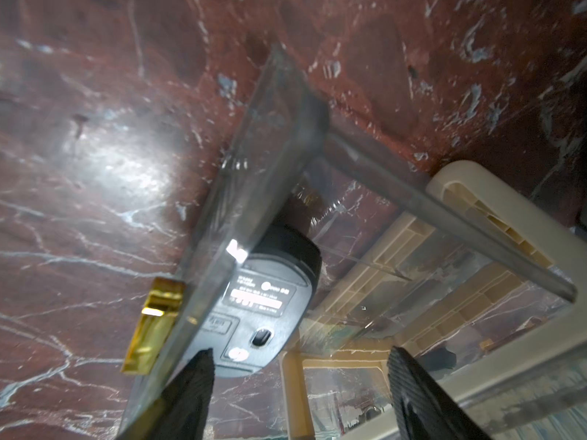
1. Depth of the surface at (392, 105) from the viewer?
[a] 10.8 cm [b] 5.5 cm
[a]
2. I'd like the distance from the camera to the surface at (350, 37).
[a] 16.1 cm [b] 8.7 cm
[b]
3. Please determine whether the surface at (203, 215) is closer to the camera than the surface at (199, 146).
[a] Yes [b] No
[b]
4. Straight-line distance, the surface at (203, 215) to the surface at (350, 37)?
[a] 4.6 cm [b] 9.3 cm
[b]
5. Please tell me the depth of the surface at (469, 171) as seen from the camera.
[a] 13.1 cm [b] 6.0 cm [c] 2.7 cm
[a]
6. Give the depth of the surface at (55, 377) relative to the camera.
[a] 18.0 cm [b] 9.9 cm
[a]
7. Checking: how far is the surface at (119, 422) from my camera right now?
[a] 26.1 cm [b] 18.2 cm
[a]
